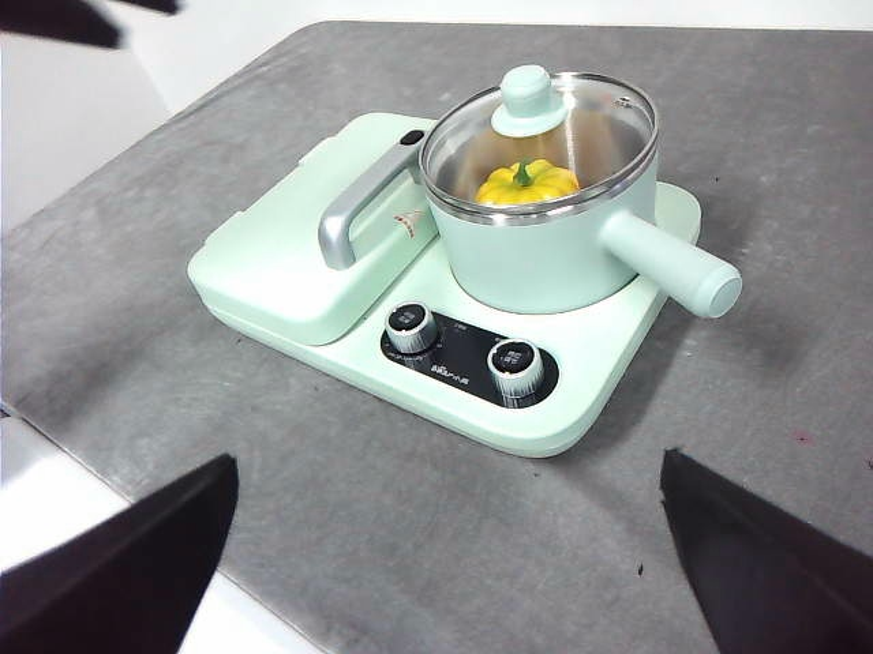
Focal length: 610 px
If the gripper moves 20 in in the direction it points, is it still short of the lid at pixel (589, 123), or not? Nope
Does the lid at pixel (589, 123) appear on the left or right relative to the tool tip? Right
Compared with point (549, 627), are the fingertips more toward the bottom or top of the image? Top
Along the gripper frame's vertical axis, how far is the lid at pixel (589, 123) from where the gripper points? Up: 1.9 in
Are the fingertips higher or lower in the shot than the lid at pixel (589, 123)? Lower
